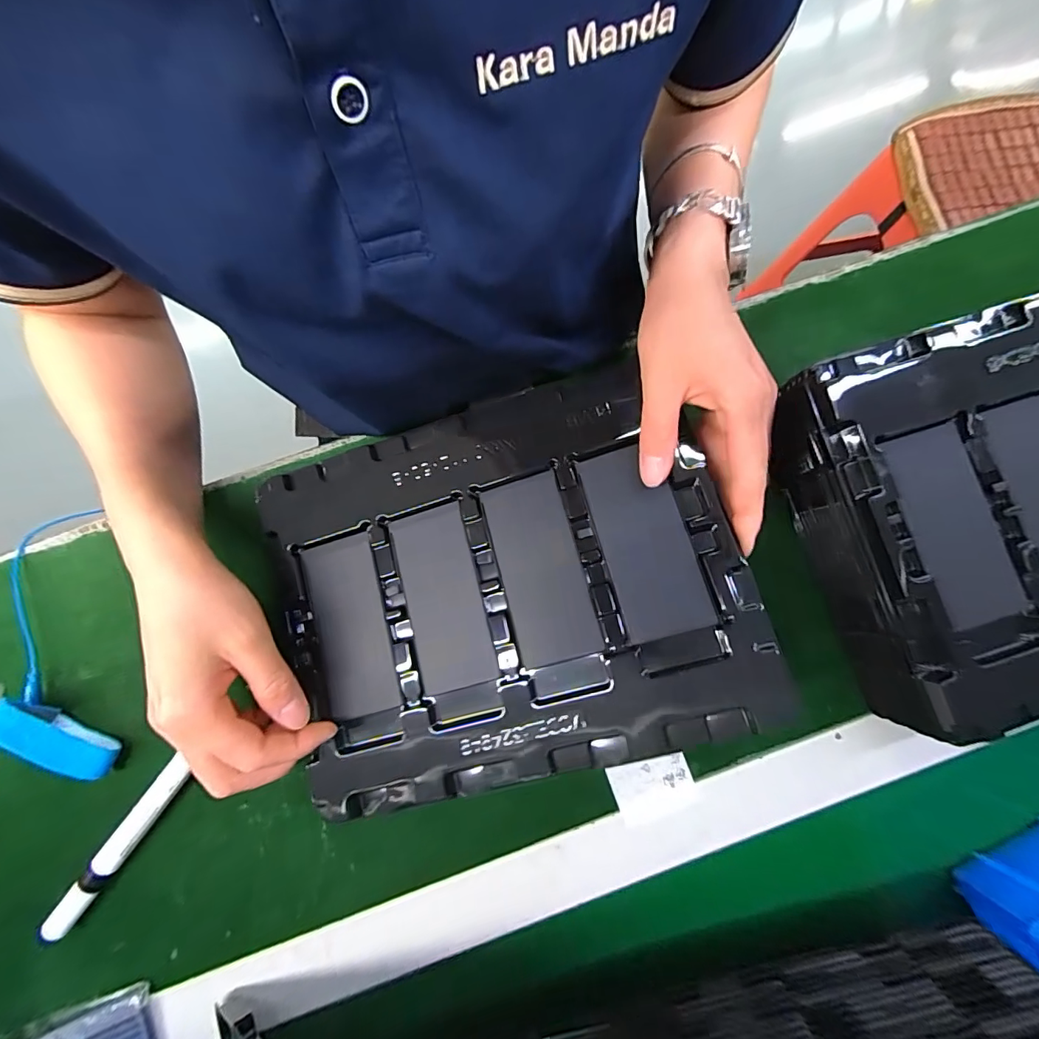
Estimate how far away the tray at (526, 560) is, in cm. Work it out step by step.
Edges: (285, 654), (743, 559)
Actual size ≈ 27.8 cm
Apparent size = sqrt((743 - 285)^2 + (654 - 559)^2) = 468 px
Focal length ≈ 470 px
Depth = focal length * actual size / apparent size = 470 * 27.8 / 468 = 27.9 cm
